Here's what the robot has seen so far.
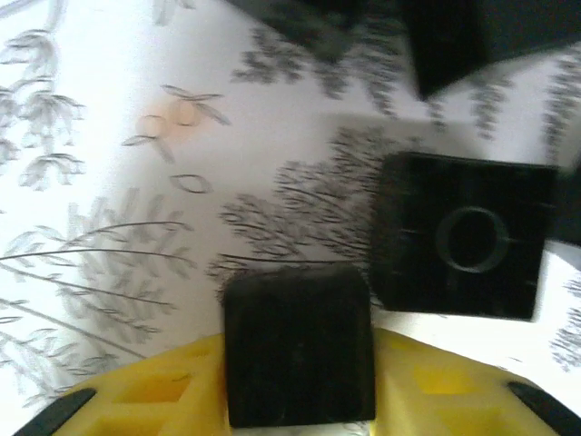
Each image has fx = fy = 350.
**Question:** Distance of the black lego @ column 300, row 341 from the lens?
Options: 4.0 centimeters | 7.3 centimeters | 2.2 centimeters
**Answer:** 7.3 centimeters

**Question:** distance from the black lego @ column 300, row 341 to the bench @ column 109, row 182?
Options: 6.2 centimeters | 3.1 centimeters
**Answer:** 6.2 centimeters

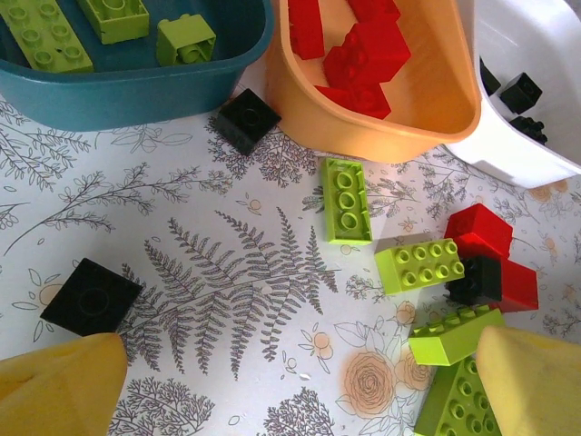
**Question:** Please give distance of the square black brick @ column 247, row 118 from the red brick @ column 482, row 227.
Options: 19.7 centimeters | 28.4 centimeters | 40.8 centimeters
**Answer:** 19.7 centimeters

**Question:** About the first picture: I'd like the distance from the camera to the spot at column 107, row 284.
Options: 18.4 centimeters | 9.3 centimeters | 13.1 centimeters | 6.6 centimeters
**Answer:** 9.3 centimeters

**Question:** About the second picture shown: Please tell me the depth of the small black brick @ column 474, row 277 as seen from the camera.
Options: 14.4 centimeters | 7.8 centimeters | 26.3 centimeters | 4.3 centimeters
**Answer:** 26.3 centimeters

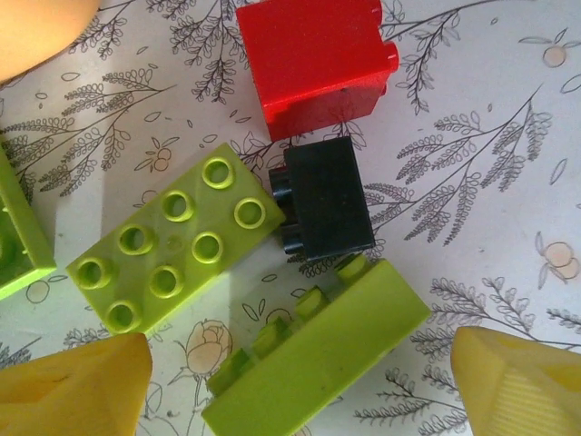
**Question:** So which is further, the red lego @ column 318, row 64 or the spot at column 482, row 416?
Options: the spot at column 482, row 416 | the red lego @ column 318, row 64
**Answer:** the red lego @ column 318, row 64

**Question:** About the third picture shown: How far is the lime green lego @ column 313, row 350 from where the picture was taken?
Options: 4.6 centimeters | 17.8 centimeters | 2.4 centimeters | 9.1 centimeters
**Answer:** 9.1 centimeters

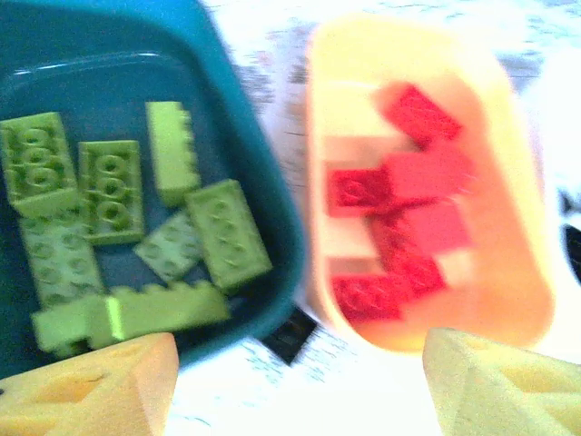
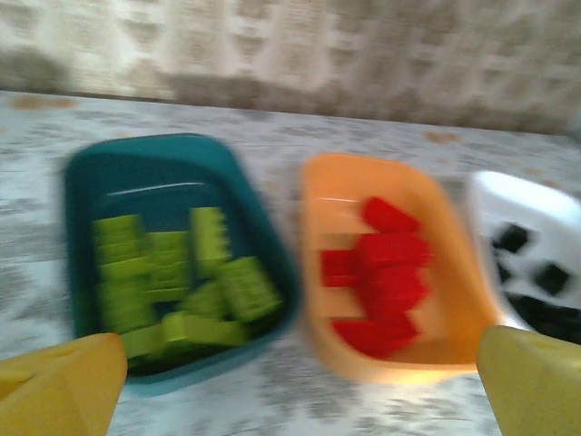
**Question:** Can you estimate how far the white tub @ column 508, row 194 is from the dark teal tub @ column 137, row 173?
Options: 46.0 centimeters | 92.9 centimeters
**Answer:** 46.0 centimeters

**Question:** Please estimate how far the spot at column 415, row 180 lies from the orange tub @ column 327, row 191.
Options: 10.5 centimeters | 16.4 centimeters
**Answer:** 10.5 centimeters

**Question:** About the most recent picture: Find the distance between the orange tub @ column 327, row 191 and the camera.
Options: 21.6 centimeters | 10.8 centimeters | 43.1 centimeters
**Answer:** 43.1 centimeters

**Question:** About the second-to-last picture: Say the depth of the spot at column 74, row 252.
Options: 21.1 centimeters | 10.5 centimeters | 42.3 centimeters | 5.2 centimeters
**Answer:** 21.1 centimeters

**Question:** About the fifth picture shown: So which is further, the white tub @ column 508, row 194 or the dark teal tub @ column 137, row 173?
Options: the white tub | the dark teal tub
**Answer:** the white tub

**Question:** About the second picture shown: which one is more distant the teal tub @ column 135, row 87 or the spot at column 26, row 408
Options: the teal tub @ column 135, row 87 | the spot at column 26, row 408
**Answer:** the teal tub @ column 135, row 87

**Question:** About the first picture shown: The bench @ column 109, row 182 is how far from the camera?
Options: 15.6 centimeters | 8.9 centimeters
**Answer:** 8.9 centimeters

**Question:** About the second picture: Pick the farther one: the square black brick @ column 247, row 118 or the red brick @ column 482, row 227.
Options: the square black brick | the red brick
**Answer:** the red brick

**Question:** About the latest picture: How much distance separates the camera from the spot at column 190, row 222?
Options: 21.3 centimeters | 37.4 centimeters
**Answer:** 37.4 centimeters

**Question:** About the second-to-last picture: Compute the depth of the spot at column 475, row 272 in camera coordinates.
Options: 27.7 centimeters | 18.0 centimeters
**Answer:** 27.7 centimeters

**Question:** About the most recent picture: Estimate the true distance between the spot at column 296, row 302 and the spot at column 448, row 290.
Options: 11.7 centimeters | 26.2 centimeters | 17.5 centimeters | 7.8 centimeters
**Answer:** 17.5 centimeters

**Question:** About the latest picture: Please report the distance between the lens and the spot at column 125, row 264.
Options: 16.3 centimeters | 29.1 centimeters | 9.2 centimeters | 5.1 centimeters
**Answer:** 29.1 centimeters

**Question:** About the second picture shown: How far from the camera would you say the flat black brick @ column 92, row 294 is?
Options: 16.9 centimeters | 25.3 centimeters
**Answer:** 16.9 centimeters

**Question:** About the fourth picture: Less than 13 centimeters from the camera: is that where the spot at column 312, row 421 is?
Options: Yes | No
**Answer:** No

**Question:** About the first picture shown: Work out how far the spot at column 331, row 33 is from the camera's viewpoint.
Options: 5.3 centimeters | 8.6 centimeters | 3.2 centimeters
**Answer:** 8.6 centimeters

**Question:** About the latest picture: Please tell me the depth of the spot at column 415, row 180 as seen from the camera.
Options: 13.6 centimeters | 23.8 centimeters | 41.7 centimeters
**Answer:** 41.7 centimeters

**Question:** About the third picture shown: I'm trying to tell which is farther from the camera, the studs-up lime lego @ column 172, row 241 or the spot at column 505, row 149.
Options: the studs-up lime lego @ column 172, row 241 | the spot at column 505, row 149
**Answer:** the spot at column 505, row 149

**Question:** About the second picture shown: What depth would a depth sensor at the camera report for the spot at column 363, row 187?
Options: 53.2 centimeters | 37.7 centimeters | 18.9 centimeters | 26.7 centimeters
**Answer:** 26.7 centimeters

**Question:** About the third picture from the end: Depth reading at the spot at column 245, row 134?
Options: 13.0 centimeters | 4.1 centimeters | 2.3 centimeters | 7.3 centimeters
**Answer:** 13.0 centimeters

